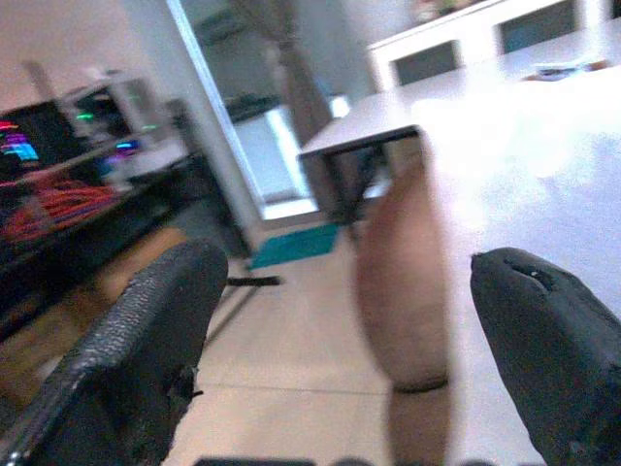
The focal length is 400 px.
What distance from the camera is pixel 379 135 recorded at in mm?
919

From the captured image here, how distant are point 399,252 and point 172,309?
23.76 inches

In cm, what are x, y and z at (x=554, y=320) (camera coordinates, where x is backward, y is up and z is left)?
(-6.7, -1.5, -4.0)

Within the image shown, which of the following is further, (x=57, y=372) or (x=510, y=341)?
(x=510, y=341)

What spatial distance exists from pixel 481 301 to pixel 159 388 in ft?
0.24

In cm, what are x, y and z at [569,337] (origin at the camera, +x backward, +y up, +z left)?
(-6.3, -1.7, -4.0)

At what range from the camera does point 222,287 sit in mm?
99

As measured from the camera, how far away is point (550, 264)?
0.254ft

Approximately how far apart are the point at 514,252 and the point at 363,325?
0.59 m

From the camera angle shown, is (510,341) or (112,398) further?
(510,341)

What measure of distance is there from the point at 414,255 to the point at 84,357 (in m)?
0.63

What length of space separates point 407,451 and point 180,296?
0.64 metres

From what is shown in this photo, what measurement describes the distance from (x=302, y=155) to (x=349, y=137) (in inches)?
4.99

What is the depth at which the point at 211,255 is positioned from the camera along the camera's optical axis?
0.09 metres

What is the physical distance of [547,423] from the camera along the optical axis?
68 mm

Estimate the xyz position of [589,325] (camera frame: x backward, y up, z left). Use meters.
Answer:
(-0.063, -0.015, -0.043)

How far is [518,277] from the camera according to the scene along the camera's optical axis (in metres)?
0.08

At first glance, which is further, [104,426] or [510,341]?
[510,341]

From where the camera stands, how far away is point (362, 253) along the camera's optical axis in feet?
2.24

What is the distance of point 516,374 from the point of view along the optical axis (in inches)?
3.10

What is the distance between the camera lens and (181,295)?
0.07 meters
